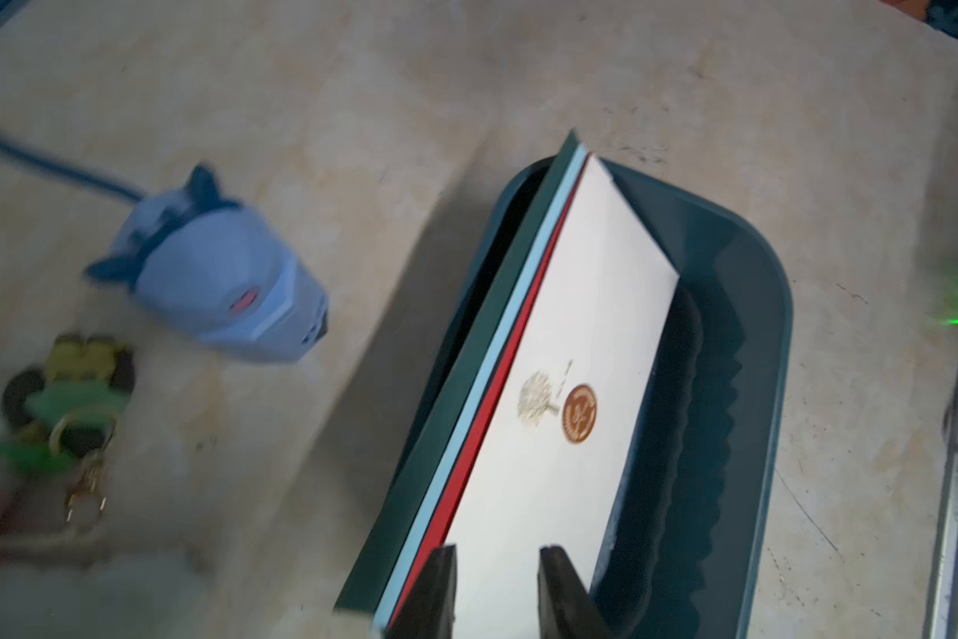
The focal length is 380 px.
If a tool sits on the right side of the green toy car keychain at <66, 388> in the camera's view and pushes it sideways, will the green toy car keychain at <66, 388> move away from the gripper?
yes

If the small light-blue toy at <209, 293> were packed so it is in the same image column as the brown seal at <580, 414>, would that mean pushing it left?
no

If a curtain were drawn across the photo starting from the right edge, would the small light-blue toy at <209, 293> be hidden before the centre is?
no

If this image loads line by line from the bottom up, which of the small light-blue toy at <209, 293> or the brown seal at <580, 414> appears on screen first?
the brown seal

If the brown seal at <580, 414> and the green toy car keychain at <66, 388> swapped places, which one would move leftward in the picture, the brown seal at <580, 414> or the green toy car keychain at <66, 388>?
the brown seal

